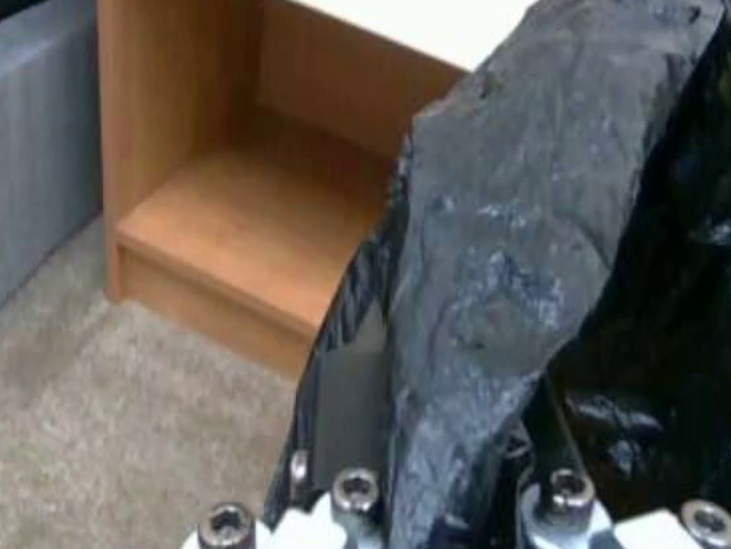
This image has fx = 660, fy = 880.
<question>Find the depth of the spot at pixel (237, 114). Roughly is fine. Tell me briefly.</question>
<answer>The depth is 806 mm.</answer>
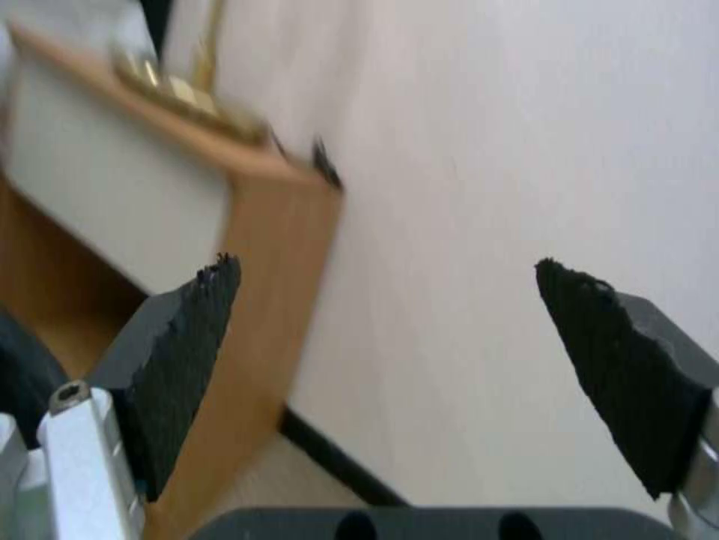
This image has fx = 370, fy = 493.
<question>Find the depth of the spot at pixel (606, 391). Roughly is fine. Tell me briefly.</question>
<answer>The depth is 96 mm.</answer>
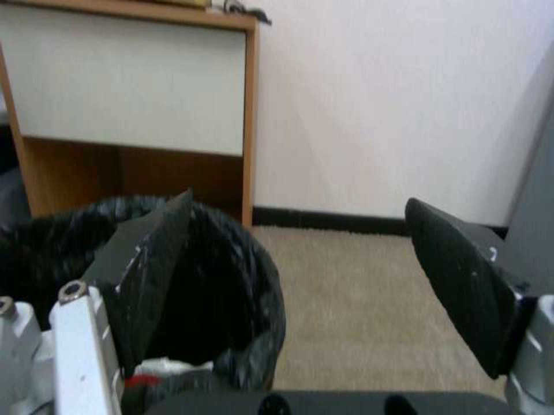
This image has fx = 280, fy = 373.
<question>Find the depth of the spot at pixel (434, 80). Roughly is fine. Tell me briefly.</question>
<answer>The depth is 774 mm.</answer>
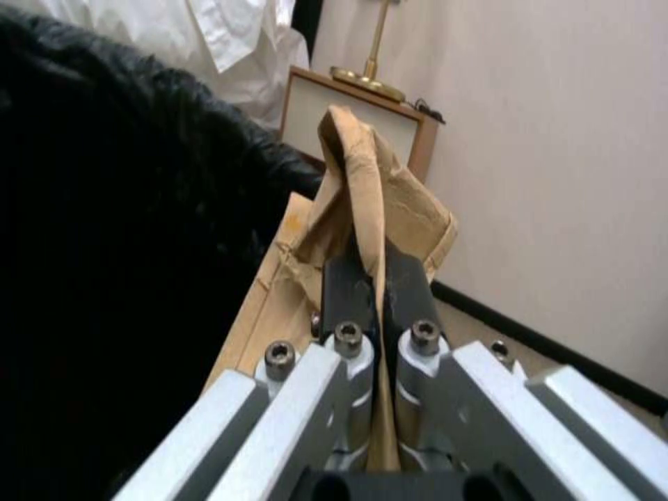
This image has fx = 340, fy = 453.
<question>Find the depth of the spot at pixel (437, 164). Roughly is fine. Tell me briefly.</question>
<answer>The depth is 1156 mm.</answer>
